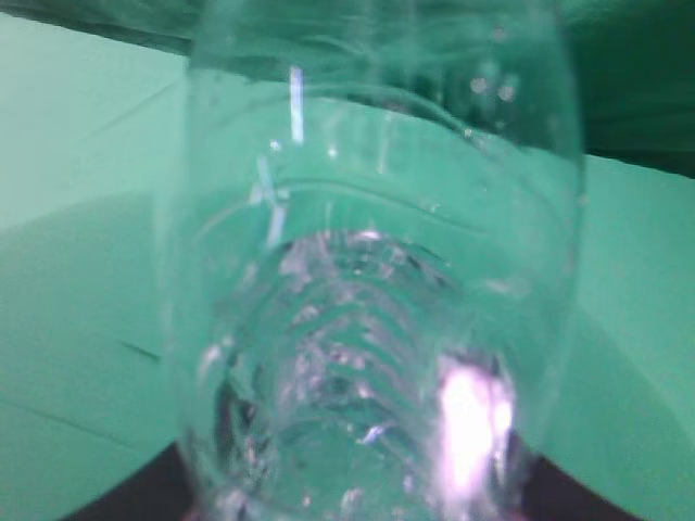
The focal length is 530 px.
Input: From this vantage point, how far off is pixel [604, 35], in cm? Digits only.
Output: 40.2
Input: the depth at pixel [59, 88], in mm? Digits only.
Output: 443
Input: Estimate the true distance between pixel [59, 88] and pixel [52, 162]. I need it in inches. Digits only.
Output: 4.7
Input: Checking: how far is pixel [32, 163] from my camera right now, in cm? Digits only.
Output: 35.4
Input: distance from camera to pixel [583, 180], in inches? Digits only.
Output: 15.4
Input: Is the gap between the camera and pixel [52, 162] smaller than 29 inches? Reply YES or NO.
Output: YES
